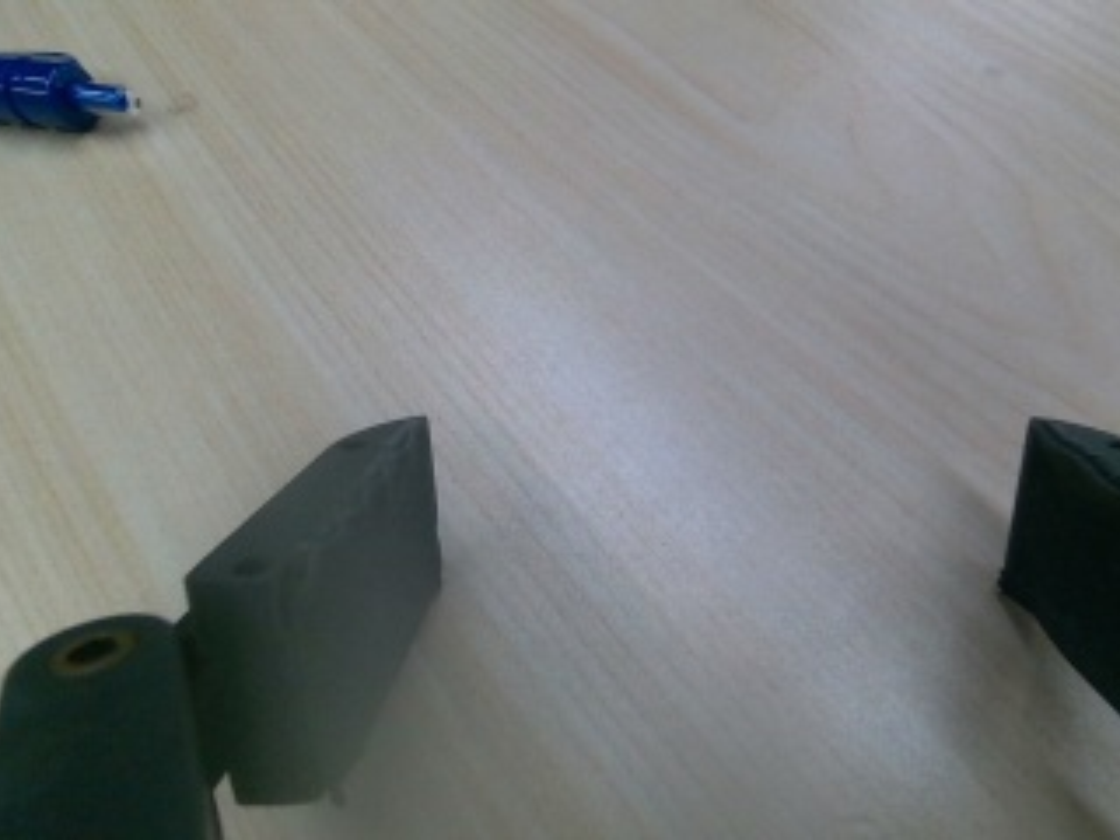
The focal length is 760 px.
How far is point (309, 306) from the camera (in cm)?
12.5
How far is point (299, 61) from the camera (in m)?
0.157
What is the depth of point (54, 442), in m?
0.113
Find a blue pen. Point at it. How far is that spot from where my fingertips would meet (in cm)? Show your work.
Where the fingertips would meet: at (717, 463), depth ≈ 11.2 cm
Blue pen: at (15, 89), depth ≈ 13.9 cm
Ahead = object depth - fingertip depth = 13.9 - 11.2 = 2.7 cm
Right of the fingertips ≈ -12.7 cm
Down from the fingertips ≈ -6.7 cm
Total distance = √(ahead² + right² + down²) = √(2.7² + (-12.7)² + (-6.7)²) = 14.6 cm
